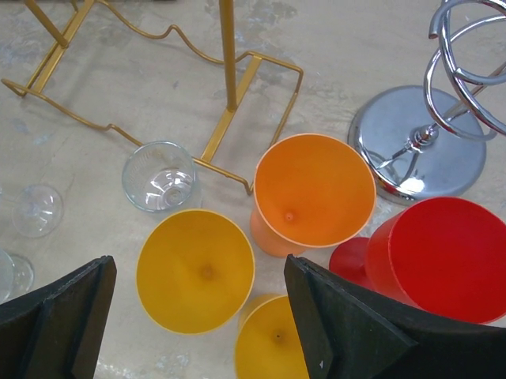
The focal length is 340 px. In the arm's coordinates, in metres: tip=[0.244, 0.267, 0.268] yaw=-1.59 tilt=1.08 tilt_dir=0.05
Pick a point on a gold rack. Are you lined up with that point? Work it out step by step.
Gold rack: at (73, 24)
Where the gripper would land, going straight down: (224, 271)
Gap right in the picture: about -0.188 m
Gap up in the picture: about 0.305 m
Picture right, in the arm's axes = (cos(yaw), sin(yaw)) = (cos(-1.59), sin(-1.59)) = (-0.019, -1.000)
Picture up, in the arm's axes = (-sin(yaw), cos(yaw)) = (1.000, -0.019)
Move = gap right * picture right + gap up * picture up = -0.188 * (-0.019, -1.000) + 0.305 * (1.000, -0.019) = (0.309, 0.182) m
New position = tip + move = (0.244, 0.267) + (0.309, 0.182) = (0.553, 0.449) m
Distance to move = sqrt(0.309^2 + 0.182^2) = 0.359 m
Lined up (within 0.02 m)? 0.359 >= 0.02, so no
